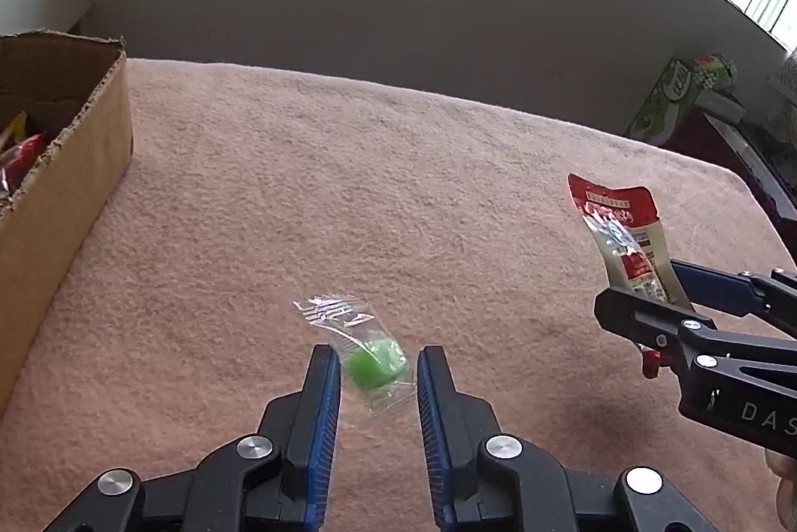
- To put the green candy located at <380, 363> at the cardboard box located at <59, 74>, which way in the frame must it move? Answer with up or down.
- Up.
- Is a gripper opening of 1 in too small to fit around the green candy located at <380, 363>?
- No.
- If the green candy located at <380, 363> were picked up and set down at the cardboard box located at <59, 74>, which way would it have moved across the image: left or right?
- Left.
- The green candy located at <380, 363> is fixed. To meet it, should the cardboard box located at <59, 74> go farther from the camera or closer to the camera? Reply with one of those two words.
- Closer.
